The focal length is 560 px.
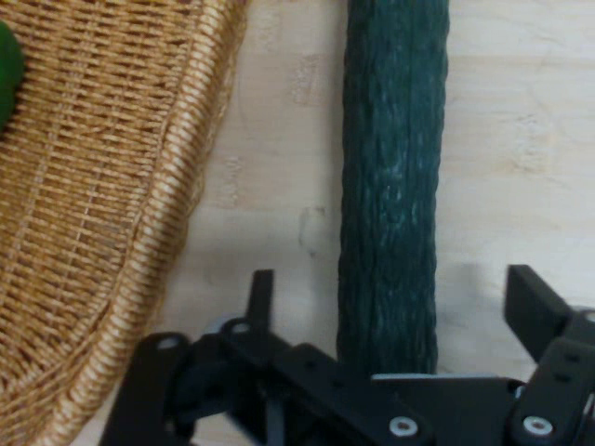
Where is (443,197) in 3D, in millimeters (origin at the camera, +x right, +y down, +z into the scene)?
(58, -10, 226)

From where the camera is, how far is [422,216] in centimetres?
18.1

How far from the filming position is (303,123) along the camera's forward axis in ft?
0.792

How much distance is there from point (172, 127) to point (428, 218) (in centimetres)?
8.6

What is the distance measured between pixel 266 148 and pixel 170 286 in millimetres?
72

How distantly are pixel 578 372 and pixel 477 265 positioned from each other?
0.377ft

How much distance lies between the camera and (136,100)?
10.00 inches

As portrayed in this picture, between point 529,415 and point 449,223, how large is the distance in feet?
0.441

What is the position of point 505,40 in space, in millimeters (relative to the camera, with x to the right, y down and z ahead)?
(84, -74, 230)

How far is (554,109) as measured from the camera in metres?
0.222

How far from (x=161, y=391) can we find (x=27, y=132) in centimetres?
19.3

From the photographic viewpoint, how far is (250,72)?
0.818 feet

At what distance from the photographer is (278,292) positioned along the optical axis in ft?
0.764

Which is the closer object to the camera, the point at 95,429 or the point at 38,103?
the point at 95,429

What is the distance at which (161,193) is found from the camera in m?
0.169

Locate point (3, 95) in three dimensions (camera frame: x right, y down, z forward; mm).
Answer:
(-128, -55, 247)

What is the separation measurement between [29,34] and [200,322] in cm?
16.1

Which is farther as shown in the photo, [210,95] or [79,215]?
[79,215]

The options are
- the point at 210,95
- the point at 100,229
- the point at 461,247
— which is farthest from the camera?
the point at 100,229

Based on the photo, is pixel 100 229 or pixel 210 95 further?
pixel 100 229

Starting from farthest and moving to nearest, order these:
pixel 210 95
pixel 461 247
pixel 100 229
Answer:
pixel 100 229 → pixel 461 247 → pixel 210 95

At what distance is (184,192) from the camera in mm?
177

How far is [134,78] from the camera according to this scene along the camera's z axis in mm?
256
